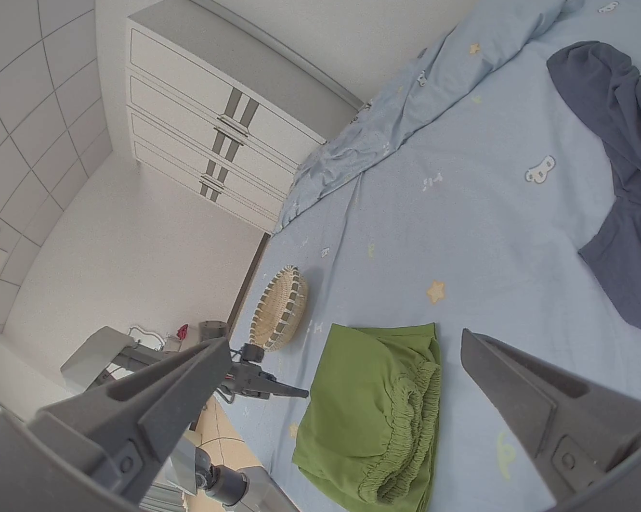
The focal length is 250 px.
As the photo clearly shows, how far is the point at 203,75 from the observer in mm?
1174

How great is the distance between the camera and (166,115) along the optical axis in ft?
5.049

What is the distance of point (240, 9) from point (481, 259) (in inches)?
77.80

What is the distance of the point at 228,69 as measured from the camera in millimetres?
1158

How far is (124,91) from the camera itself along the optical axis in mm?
1936

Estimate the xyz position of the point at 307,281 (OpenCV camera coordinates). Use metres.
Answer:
(-0.039, 0.080, 0.787)

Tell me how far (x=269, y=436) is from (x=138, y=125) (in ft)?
7.913

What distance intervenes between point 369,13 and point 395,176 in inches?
49.26

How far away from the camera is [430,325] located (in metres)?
0.332

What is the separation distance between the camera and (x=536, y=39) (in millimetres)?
290

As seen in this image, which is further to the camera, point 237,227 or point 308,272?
point 237,227

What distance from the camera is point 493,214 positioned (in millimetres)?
314

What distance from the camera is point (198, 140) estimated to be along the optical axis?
1719 mm

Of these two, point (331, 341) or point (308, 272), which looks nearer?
point (331, 341)

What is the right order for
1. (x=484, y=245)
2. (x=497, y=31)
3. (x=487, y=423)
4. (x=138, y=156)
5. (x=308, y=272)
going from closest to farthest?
1. (x=487, y=423)
2. (x=484, y=245)
3. (x=497, y=31)
4. (x=308, y=272)
5. (x=138, y=156)

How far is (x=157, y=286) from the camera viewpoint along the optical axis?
3135mm

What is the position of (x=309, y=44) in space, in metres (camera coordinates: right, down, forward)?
(-0.094, -1.377, 1.286)

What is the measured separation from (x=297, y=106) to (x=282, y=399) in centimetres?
147.8

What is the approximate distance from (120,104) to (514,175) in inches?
143.33

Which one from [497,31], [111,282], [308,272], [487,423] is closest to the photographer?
[487,423]

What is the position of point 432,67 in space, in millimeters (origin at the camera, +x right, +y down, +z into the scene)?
(316, -529, 543)

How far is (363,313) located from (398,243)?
156 mm

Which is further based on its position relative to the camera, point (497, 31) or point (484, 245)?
point (497, 31)
